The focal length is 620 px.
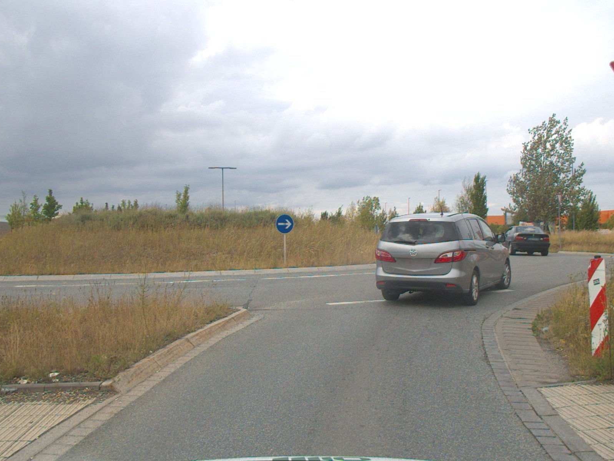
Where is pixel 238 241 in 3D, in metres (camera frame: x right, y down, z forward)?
(-2.45, 0.39, 22.24)

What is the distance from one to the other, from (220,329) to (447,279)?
159 inches

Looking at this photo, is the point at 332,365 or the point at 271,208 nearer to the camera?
the point at 332,365

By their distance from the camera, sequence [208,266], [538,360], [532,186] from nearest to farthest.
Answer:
1. [538,360]
2. [208,266]
3. [532,186]

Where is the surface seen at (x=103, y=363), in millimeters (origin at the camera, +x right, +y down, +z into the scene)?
(-2013, 1250, 6071)

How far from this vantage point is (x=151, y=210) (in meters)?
25.4

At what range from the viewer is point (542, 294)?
1249cm

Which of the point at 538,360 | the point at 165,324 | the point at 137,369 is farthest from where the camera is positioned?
the point at 165,324

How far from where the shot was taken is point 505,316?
9999mm

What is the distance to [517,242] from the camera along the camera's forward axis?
2817 centimetres

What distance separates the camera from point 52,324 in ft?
24.3

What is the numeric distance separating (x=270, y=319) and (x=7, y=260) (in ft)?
47.6

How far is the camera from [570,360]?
22.3 ft

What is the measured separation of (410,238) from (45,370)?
691 cm

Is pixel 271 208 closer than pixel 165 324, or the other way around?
pixel 165 324

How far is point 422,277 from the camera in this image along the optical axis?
10.4m

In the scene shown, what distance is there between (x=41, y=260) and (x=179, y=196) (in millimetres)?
8878

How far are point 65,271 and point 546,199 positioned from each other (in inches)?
1881

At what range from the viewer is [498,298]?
39.1 ft

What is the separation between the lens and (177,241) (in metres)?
21.4

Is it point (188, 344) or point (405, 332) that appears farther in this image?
point (405, 332)

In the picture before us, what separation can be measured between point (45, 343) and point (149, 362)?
1.18 meters

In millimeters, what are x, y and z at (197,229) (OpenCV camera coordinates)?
(-4057, -28, 22795)
